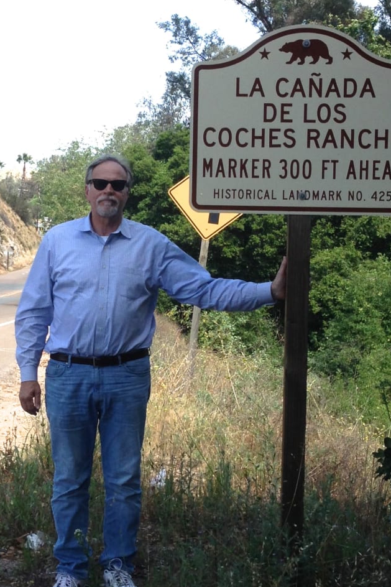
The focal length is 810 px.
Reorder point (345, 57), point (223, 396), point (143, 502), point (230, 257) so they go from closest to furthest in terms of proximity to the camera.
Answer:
point (345, 57) → point (143, 502) → point (223, 396) → point (230, 257)

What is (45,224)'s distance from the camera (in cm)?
4957

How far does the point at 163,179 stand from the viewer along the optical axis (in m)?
19.7

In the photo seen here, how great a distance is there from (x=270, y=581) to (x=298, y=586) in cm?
16

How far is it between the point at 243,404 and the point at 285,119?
4524 mm

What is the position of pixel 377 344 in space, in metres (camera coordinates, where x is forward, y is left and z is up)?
(13.81, -3.07, -0.87)

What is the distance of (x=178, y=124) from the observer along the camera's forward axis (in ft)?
79.4

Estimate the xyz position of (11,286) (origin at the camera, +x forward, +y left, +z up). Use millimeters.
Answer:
(38897, 8803, 345)

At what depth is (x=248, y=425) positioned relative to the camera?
6.49 metres

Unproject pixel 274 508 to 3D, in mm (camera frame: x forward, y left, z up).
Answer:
(3884, -373, -1013)

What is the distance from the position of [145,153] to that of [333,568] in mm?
18863

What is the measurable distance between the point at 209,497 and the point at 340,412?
5.46 m

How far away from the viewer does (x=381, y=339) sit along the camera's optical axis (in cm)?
1398

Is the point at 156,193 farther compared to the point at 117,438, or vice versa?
the point at 156,193

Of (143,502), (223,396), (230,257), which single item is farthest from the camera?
(230,257)

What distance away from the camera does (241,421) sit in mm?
6630

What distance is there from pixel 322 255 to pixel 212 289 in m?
13.4

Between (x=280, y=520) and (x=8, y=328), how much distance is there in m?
15.1

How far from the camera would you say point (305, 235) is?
334 centimetres

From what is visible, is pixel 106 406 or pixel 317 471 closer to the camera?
pixel 106 406

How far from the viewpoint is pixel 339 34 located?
330cm

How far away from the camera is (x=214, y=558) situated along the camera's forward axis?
11.9 ft
